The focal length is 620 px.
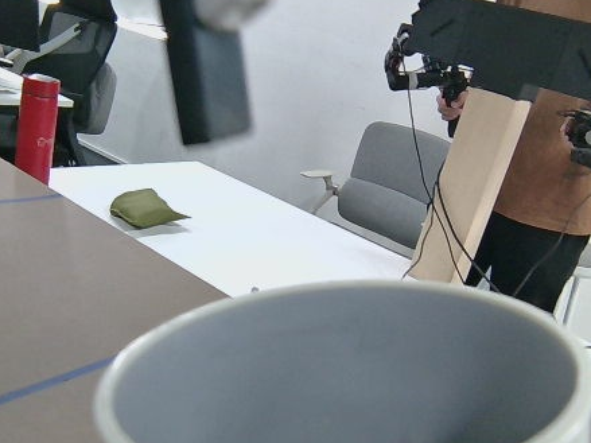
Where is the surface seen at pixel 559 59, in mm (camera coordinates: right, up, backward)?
(451, 276, -1078)

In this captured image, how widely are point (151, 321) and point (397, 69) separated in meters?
0.842

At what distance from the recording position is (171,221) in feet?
4.105

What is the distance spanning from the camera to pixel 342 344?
12.8cm

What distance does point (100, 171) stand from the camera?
145.2cm

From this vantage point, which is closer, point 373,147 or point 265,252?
point 265,252

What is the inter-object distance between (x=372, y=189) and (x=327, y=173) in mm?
194

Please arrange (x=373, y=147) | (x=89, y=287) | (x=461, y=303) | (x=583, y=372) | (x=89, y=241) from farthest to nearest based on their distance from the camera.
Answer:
1. (x=373, y=147)
2. (x=89, y=241)
3. (x=89, y=287)
4. (x=461, y=303)
5. (x=583, y=372)

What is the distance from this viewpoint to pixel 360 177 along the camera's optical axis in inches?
100.03

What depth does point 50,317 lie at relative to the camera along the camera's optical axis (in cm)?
64.5

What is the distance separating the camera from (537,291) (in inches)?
61.46

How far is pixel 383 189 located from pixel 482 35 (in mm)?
1329

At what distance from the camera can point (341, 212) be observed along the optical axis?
2544 millimetres

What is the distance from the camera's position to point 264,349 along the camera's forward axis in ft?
0.409

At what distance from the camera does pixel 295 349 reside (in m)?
0.126

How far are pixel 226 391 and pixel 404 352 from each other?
37 mm

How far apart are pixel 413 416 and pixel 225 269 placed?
0.990 metres

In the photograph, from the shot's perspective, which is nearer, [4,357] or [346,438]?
[346,438]

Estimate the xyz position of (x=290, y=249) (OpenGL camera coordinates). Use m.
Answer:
(-0.011, -0.058, -1.280)

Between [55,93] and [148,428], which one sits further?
[55,93]

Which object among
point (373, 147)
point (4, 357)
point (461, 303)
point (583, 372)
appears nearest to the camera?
point (583, 372)

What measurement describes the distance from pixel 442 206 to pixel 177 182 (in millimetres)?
646

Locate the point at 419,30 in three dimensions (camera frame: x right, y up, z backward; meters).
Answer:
(0.242, 0.372, -1.237)
